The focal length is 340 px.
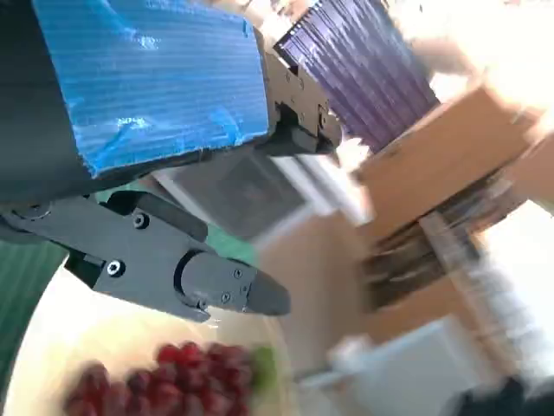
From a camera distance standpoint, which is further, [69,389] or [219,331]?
[219,331]

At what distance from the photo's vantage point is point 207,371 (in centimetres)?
28.2

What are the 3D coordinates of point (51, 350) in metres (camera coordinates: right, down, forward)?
(-0.144, 0.090, 0.216)

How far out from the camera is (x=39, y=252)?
0.29 metres

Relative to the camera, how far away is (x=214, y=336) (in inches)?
14.03

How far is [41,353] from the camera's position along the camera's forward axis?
0.656 ft

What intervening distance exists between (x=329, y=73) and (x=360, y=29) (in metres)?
0.18

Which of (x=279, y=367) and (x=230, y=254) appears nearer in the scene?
(x=279, y=367)

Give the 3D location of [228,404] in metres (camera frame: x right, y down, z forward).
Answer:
(-0.038, 0.158, 0.274)

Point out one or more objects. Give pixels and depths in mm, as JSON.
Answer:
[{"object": "plate", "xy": [69, 339], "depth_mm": 240}, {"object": "grapes", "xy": [164, 378], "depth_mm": 253}]

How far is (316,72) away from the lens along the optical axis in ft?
4.18

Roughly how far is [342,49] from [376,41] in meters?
0.12

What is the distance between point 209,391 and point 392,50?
1283 millimetres

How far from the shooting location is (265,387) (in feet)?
1.11

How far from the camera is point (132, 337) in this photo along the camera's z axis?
0.929ft

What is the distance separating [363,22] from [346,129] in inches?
15.05

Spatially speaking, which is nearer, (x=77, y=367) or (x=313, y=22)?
(x=77, y=367)

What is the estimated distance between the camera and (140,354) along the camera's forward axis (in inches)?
11.00
